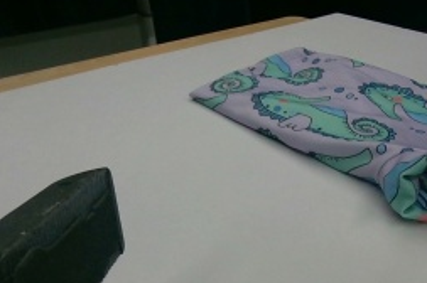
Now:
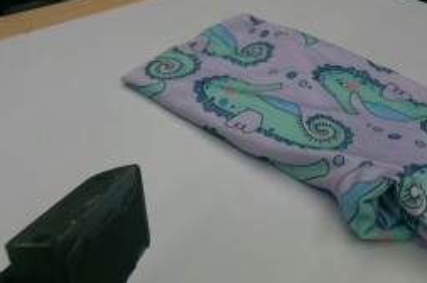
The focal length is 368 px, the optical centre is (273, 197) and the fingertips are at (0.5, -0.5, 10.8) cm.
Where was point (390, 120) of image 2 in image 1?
out of view
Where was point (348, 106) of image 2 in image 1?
[392, 114]
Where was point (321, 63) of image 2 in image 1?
[367, 81]
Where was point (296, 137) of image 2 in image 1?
[342, 133]
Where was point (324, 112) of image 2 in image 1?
[369, 116]
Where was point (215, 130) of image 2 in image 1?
[268, 131]
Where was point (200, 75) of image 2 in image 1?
[257, 90]
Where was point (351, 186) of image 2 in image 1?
[392, 168]
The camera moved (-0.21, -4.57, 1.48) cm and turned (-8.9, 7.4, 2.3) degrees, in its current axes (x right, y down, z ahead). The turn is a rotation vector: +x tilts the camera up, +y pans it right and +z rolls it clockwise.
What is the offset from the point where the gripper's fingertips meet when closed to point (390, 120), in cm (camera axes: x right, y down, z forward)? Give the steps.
Same point in image 1: out of view, so can't triangulate
Depth by eye ≈ 25.9 cm
Right of the camera = (x − centre x) × depth / focal length = (390 − 273) × 25.9 / 368 = 8.2 cm
Down from the camera = (y − centre y) × depth / focal length = (120 − 197) × 25.9 / 368 = -5.4 cm
Offset = (right, down, depth) − fingertips = (8.2, -5.4, 25.9) − (0.5, -0.5, 10.8) = (7.7, -4.9, 15.1) cm
Between the fingers? no
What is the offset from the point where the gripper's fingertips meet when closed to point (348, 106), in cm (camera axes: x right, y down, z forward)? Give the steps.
Same point in image 1: (392, 114)
Lens distortion: small
Corrected for the turn = (392, 114) rotated by (8.9, -7.4, -2.3) degrees = (341, 51)
Shift in y = 51 − 106 = -55 px
Pixels from centre = 51 − 197 = -146 px
Depth = (focal length × move down − pixels from centre × move ahead) / shift = (368 × (-4.57) − (-146) × 1.48) / (-55) = (-1681.76 − (-216.08)) / (-55) = -1465.68 / (-55) = 26.6 cm
Right of the camera = (x − centre x) × depth / focal length = (348 − 273) × 26.6 / 368 = 5.4 cm
Down from the camera = (y − centre y) × depth / focal length = (106 − 197) × 26.6 / 368 = -6.6 cm
Offset = (right, down, depth) − fingertips = (5.4, -6.6, 26.6) − (0.5, -0.5, 10.8) = (4.9, -6.1, 15.8) cm
Between the fingers? no
